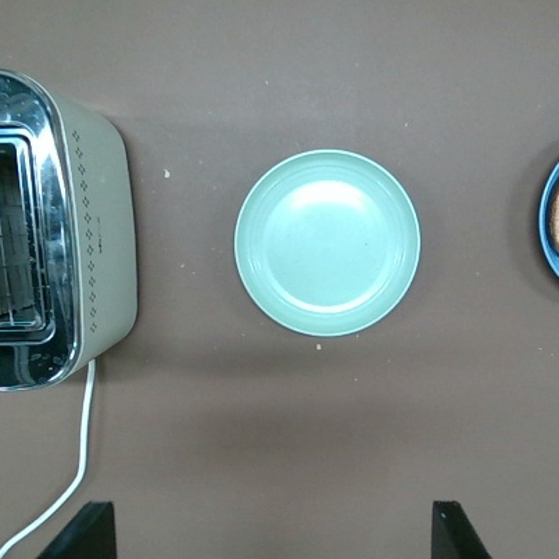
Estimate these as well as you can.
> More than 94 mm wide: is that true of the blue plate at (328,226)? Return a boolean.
True
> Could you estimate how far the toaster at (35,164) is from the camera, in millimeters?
It's 399 mm away.
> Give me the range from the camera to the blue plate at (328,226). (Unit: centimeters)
The camera is 58.6 cm from the blue plate at (328,226).
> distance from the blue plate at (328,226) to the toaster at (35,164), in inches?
About 11.5 in.
